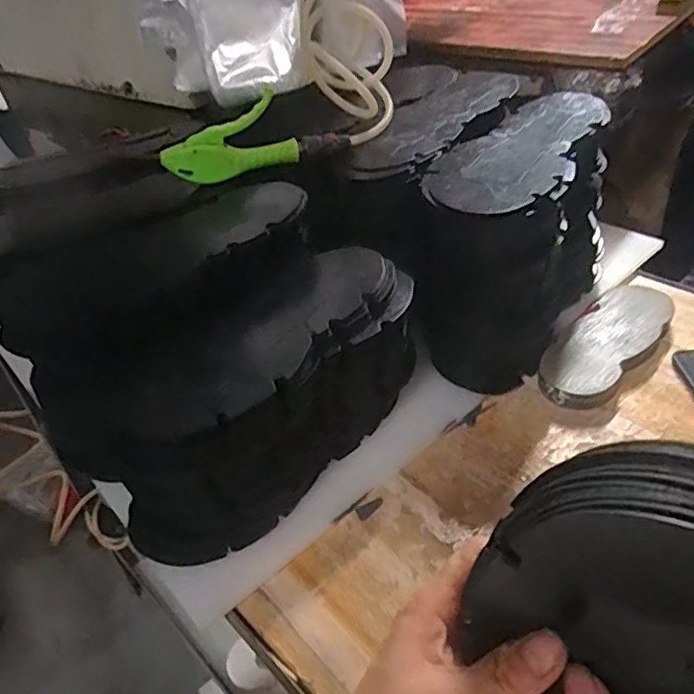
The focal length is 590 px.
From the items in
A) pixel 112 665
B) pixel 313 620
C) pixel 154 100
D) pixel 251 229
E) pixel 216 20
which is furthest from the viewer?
pixel 112 665

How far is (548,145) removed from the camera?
55.8cm

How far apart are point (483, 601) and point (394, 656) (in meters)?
0.047

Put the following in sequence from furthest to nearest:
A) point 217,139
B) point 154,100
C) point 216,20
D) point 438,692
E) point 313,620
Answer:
point 154,100 > point 216,20 > point 217,139 > point 313,620 > point 438,692

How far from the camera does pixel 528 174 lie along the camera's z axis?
0.521m

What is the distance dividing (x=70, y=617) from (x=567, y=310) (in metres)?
1.168

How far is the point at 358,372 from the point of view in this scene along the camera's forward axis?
486 millimetres

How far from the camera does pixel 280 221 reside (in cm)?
50.4

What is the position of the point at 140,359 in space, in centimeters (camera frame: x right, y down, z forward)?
(-17.6, 1.1, 50.3)

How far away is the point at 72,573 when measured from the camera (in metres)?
1.297

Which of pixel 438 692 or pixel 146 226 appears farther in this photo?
pixel 146 226

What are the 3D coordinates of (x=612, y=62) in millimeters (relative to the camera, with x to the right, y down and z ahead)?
(333, -357, 740)

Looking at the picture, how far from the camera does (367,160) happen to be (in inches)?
22.82

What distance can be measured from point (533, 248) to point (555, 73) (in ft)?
1.304

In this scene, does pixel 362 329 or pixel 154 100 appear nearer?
pixel 362 329

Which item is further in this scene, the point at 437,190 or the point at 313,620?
the point at 437,190

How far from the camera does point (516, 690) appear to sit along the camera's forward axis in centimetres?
22.6

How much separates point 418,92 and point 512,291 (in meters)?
0.327

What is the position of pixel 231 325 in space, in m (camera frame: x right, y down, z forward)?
(-0.098, -0.018, 0.497)

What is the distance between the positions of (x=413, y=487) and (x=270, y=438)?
0.514 ft

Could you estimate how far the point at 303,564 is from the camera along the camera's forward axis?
0.470 metres

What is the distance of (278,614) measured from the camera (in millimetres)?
441

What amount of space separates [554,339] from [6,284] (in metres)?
0.523
